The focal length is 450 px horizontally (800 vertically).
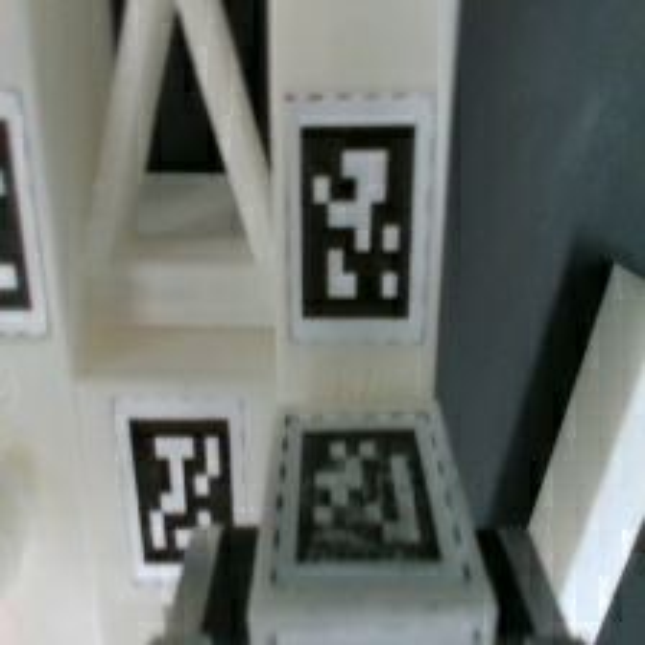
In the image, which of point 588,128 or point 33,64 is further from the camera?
point 588,128

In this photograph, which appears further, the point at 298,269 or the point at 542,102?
the point at 542,102

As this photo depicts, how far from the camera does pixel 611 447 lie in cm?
16.5

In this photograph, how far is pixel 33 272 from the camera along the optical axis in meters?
0.09

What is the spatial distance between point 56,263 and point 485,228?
14.6 centimetres

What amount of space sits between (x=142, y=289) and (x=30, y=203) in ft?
0.07

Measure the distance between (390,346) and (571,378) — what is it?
13.7cm

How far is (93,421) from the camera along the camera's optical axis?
4.00 inches

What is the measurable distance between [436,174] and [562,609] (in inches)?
5.70

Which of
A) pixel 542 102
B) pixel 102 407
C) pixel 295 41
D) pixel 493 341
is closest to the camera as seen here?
pixel 295 41

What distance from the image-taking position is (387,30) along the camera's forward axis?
0.252 ft

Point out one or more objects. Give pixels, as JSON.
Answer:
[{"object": "small tagged block", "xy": [361, 496]}]

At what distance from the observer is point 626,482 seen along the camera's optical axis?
16.6 cm

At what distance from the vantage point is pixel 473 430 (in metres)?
0.20

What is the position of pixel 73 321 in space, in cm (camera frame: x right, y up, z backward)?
(-5.5, 0.0, -9.9)

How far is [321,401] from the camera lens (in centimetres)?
9.2

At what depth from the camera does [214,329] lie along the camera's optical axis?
104mm

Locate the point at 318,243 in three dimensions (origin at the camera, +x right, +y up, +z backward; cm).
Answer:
(-0.2, 0.8, -8.6)
